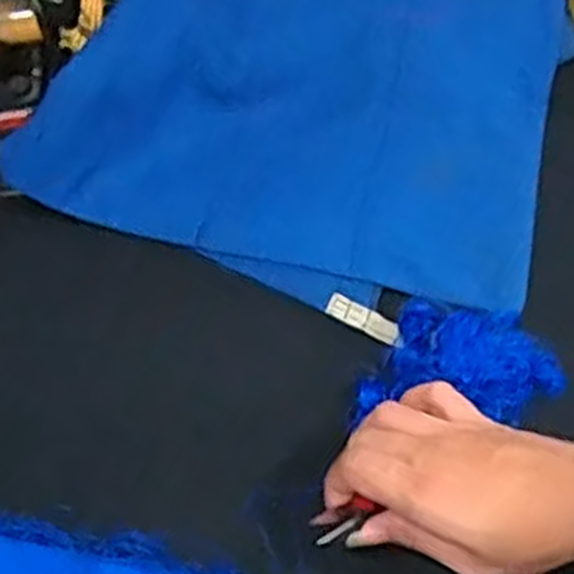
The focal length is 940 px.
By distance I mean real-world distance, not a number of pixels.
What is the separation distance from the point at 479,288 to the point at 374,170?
11.9 centimetres

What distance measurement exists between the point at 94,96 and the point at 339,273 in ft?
0.724

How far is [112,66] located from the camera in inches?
28.31

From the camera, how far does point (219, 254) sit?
685mm

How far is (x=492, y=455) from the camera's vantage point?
46.0cm

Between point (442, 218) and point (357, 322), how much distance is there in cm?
10.0

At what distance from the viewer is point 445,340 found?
1.949 feet

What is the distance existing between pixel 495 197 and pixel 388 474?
283 millimetres

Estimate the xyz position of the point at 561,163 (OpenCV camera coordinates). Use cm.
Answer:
(20.4, -9.2, 69.6)

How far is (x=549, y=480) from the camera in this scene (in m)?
0.443

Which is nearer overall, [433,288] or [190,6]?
[433,288]

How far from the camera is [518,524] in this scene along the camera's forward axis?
17.31 inches

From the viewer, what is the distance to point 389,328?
2.106ft

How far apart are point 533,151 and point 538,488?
0.325 m

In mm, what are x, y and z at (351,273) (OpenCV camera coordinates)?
(46, -9, 666)

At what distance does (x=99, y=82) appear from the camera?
71.4 centimetres

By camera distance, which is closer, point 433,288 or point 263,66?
point 433,288

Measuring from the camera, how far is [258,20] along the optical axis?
0.736 m

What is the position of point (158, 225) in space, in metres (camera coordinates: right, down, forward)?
(-0.090, -0.043, 0.690)

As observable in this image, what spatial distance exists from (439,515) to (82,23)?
447 mm
